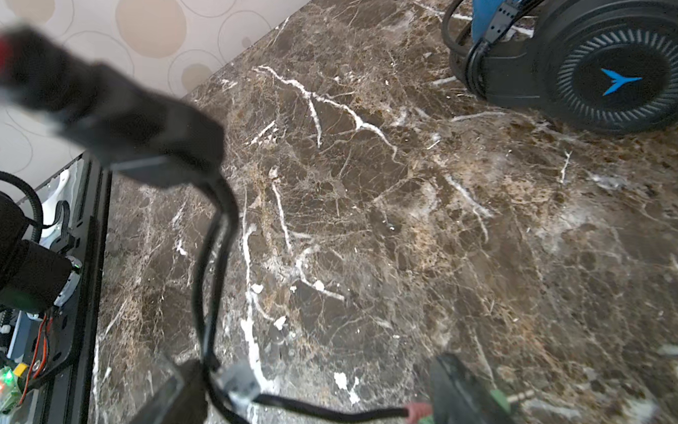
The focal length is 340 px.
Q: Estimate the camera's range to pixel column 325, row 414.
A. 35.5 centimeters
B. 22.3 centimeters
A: B. 22.3 centimeters
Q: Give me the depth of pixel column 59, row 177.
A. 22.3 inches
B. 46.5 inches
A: A. 22.3 inches
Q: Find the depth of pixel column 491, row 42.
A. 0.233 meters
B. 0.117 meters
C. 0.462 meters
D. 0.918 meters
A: A. 0.233 meters
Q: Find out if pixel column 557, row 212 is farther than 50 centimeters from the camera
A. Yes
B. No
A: B. No
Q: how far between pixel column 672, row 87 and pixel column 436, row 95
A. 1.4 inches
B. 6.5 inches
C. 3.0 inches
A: B. 6.5 inches
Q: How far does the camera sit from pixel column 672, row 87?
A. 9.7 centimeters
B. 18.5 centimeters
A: B. 18.5 centimeters
